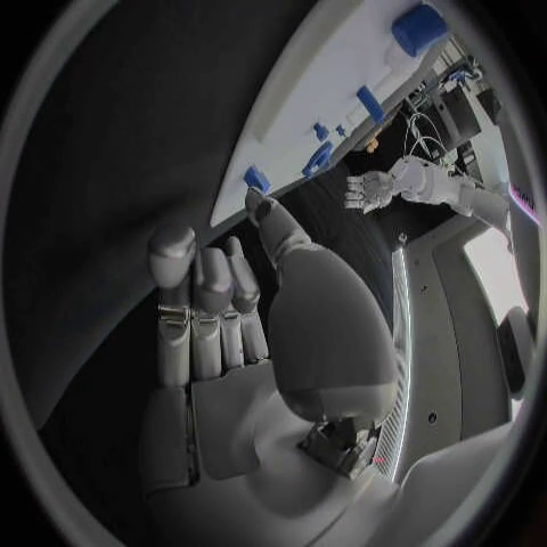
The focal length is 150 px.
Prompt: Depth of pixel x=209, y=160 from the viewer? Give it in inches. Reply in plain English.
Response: The range from the camera to pixel x=209, y=160 is 3.7 inches.

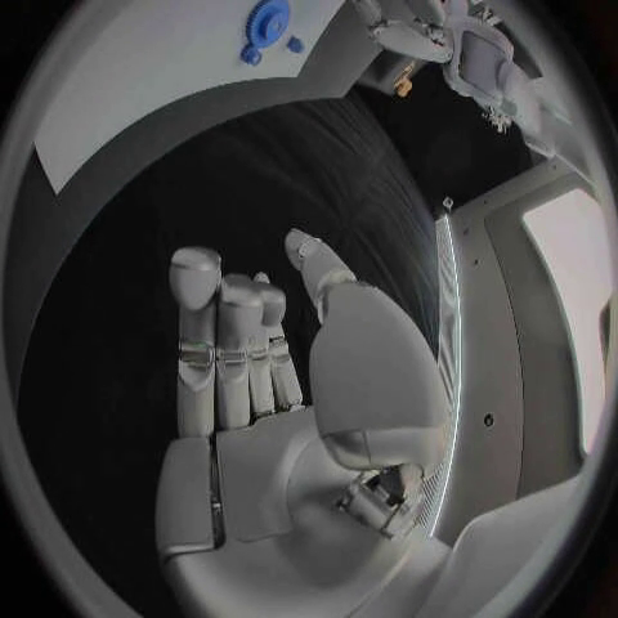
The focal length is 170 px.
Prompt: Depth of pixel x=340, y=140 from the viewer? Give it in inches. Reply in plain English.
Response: The range from the camera to pixel x=340, y=140 is 41.3 inches.

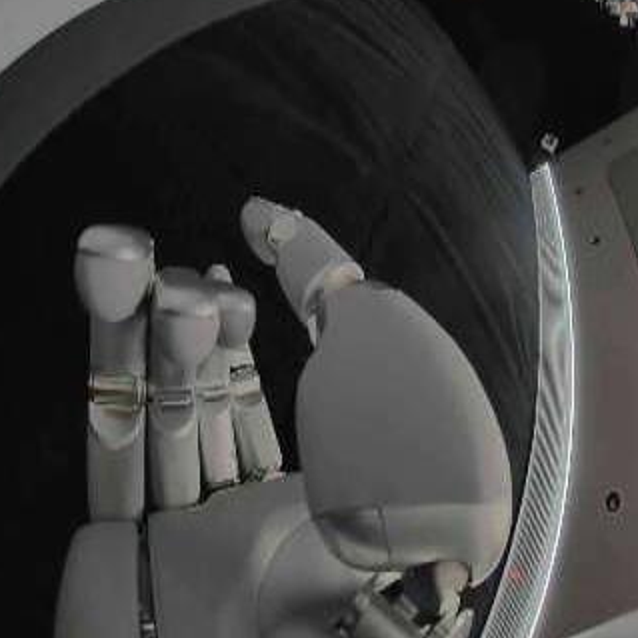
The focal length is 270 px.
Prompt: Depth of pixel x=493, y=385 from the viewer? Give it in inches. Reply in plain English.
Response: The range from the camera to pixel x=493, y=385 is 45.9 inches.

